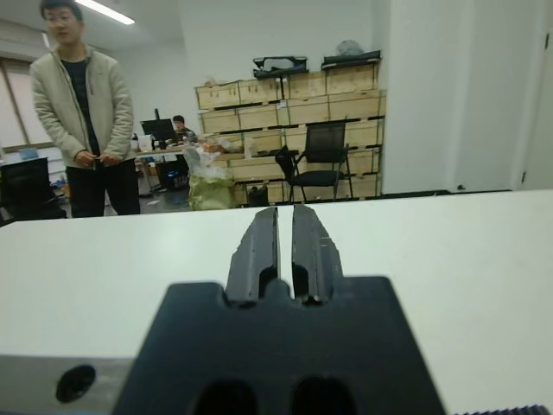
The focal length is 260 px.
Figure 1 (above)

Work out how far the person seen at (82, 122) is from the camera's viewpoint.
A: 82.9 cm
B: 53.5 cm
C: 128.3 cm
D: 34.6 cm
C
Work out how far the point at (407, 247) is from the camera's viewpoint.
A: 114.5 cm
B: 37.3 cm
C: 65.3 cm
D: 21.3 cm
B
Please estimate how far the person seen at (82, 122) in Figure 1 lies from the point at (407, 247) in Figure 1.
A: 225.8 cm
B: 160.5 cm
B
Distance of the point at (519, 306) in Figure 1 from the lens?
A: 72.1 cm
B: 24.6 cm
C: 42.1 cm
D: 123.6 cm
B
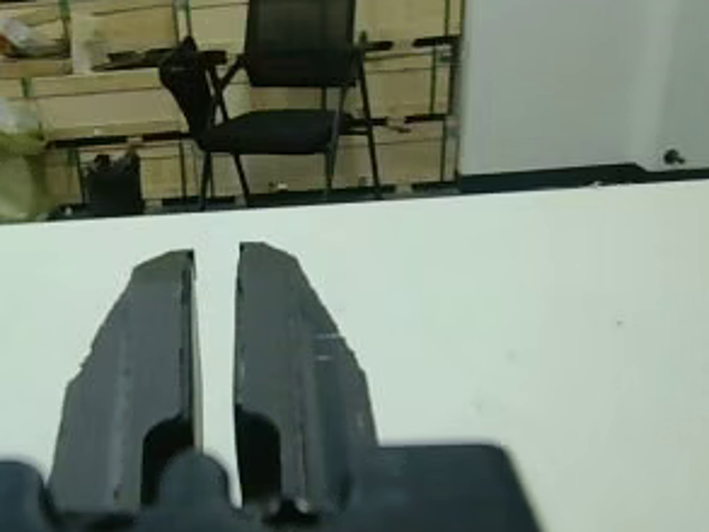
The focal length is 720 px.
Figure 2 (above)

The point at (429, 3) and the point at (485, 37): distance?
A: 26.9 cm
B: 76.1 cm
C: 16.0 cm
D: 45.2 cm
A
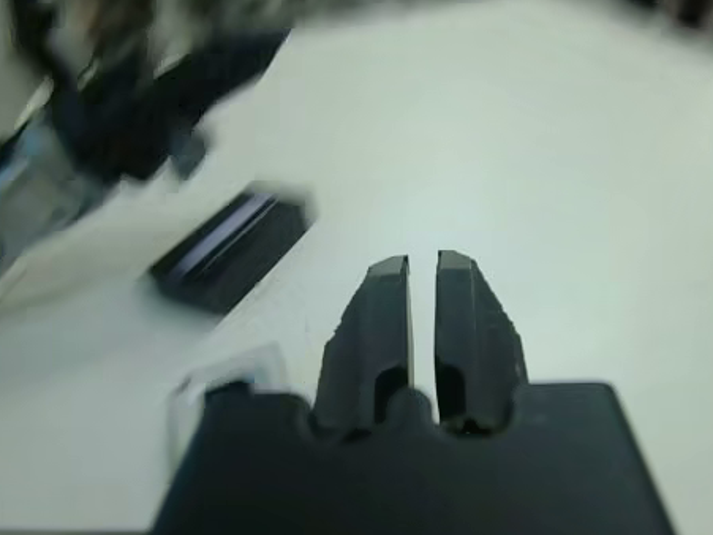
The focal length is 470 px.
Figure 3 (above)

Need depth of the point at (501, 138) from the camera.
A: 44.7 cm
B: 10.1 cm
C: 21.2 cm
A
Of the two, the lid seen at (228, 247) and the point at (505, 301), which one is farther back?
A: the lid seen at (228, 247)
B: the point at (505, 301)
A
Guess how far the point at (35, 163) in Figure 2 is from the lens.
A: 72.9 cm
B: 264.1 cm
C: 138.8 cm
B
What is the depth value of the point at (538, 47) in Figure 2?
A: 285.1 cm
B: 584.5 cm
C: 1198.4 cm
A
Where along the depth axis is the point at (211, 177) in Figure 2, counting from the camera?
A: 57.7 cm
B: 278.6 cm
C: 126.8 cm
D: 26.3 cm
B
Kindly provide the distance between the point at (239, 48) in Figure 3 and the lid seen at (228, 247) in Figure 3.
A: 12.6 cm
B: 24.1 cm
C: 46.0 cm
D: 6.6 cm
A
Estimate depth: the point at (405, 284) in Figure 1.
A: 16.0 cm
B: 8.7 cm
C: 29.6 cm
C
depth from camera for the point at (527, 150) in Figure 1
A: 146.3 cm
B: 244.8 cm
B
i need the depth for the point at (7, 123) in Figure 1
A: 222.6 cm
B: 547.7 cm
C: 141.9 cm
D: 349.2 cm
D
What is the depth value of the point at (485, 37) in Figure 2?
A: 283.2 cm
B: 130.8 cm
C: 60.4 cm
A
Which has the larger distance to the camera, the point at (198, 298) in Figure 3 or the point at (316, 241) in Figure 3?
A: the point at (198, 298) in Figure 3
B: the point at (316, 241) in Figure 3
B
